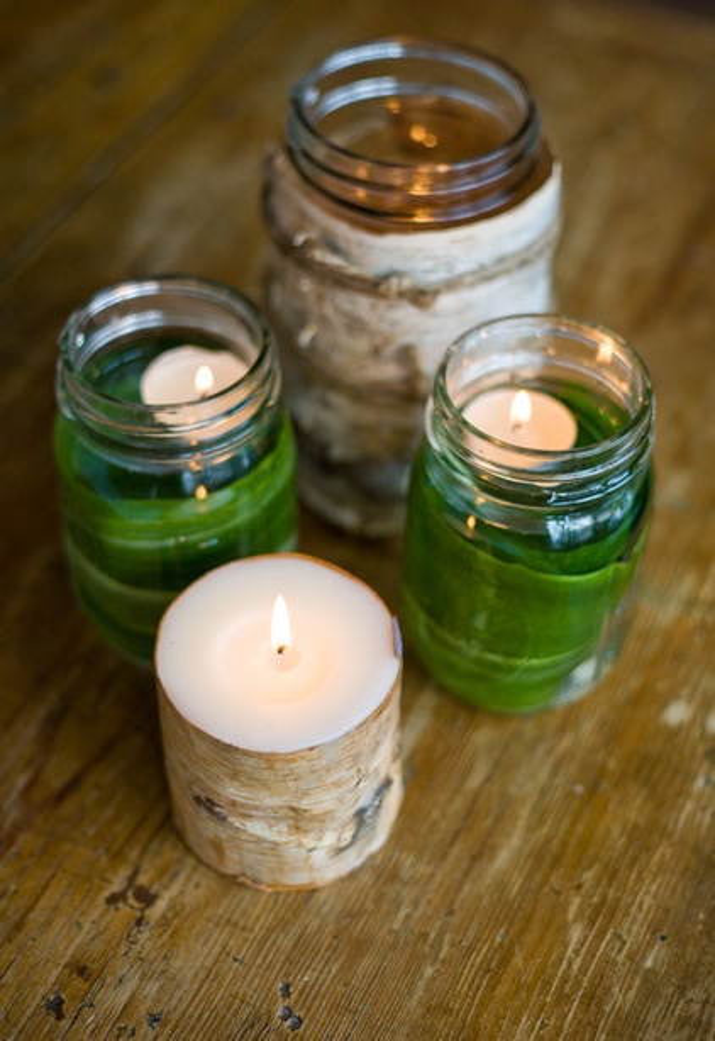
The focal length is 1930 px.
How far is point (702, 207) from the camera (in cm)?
81.9
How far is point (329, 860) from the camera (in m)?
0.59
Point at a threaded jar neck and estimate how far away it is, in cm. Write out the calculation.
Position in the image: (415, 133)
Opposite edges: (290, 116), (548, 153)
Span in pixels = √((548 - 290)² + (153 - 116)²) = 261 px
Real span ≈ 9.2 cm
Distance = focal length × real span / span in pixels = 1930 × 9.2 / 261 = 68.0 cm
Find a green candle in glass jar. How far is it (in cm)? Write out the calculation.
Position in the image: (527, 512)
Opposite edges: (500, 709), (554, 319)
Span in pixels = √((554 - 500)² + (709 - 319)²) = 394 px
Real span ≈ 12.5 cm
Distance = focal length × real span / span in pixels = 1930 × 12.5 / 394 = 61.2 cm
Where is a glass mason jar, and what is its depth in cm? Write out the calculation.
Position in the image: (397, 251)
Opposite edges: (332, 519), (444, 44)
Span in pixels = √((444 - 332)² + (519 - 44)²) = 488 px
Real span ≈ 16.5 cm
Distance = focal length × real span / span in pixels = 1930 × 16.5 / 488 = 65.3 cm
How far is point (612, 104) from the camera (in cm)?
86.9
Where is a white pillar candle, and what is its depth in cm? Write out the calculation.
Position in the image: (282, 721)
Opposite edges: (268, 558), (292, 884)
Span in pixels = √((292 - 268)² + (884 - 558)²) = 327 px
Real span ≈ 9.7 cm
Distance = focal length × real span / span in pixels = 1930 × 9.7 / 327 = 57.3 cm
